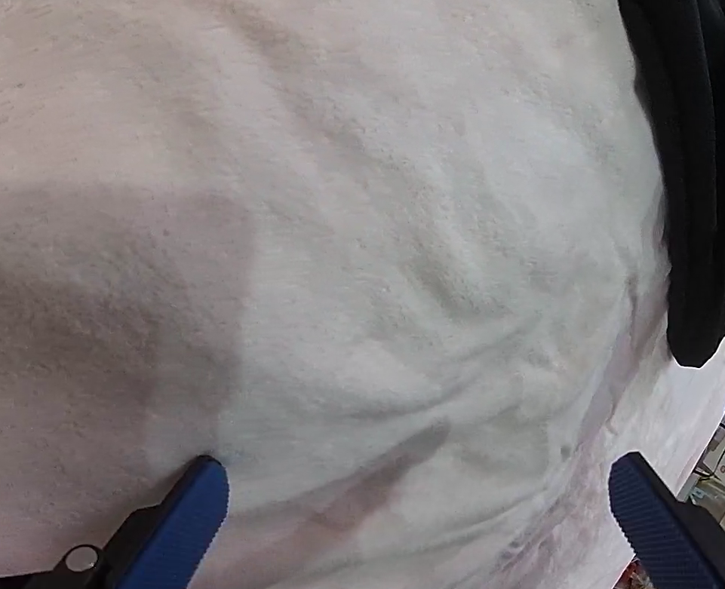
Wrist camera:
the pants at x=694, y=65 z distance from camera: 15.5 centimeters.
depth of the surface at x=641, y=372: 32.9 centimeters.
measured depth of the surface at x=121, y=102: 7.2 centimeters.
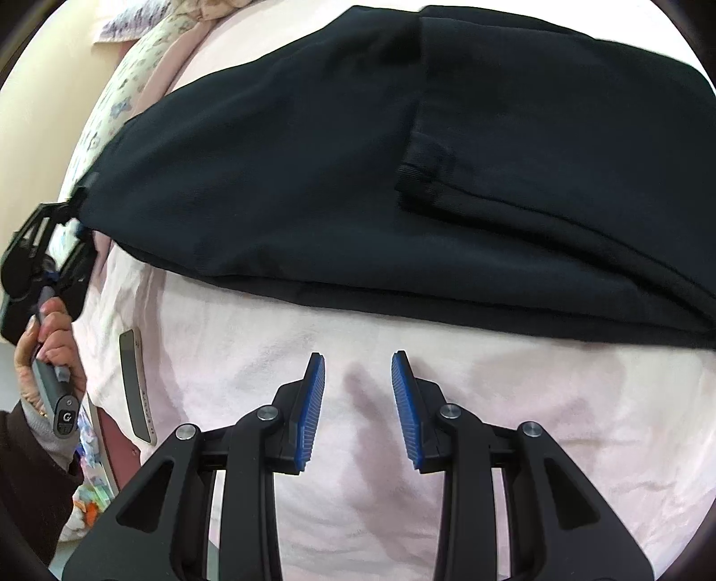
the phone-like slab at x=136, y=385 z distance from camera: 23.4 centimeters.
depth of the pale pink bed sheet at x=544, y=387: 11.7 centimeters.
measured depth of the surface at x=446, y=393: 13.7 centimeters.
